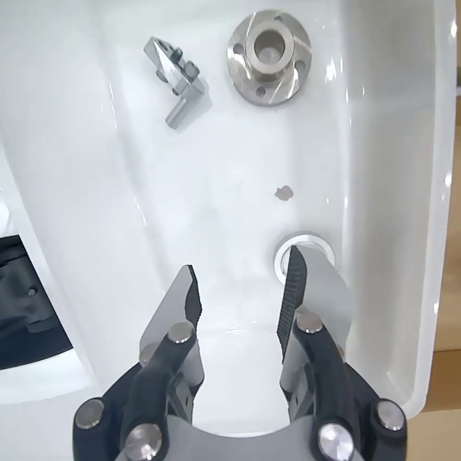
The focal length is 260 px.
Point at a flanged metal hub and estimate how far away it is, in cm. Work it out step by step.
Location: (268, 50)
Edge pixels: (269, 9), (269, 104)
Size in the image = 104 - 9 = 95 px
Real size ≈ 6.2 cm
Distance from the camera = focal length × real size / size in the image = 260 × 6.2 / 95 = 17.0 cm
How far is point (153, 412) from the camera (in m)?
0.06
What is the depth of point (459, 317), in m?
0.23
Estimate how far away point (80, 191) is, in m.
0.21
